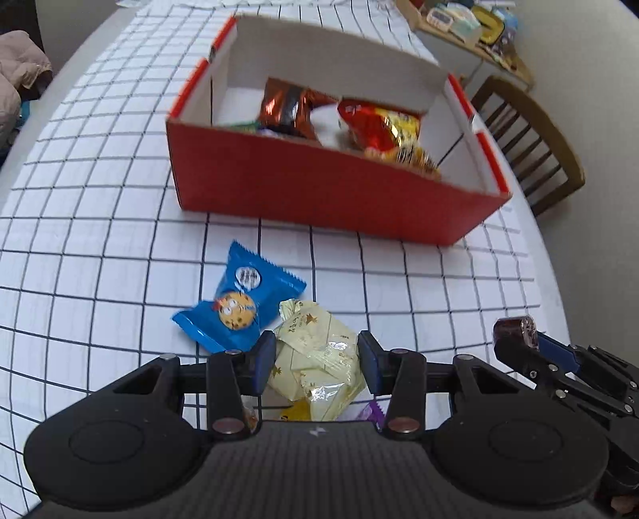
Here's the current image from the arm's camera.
Estimate the distance from the camera to the blue cookie packet seen at (240, 300). A rough figure will do.
Roughly 200mm.
Estimate the distance from the camera to the pale yellow packet seen at (320, 355). A rough figure will do.
Roughly 138mm.
Estimate the distance from the camera to the spot at (161, 187). A rough figure will do.
Roughly 254mm.
Estimate the distance from the camera to the spot at (171, 257). A rough figure will do.
Roughly 233mm.
Estimate the distance from the camera to the red box seen at (320, 192). A rough figure will do.
Roughly 223mm.
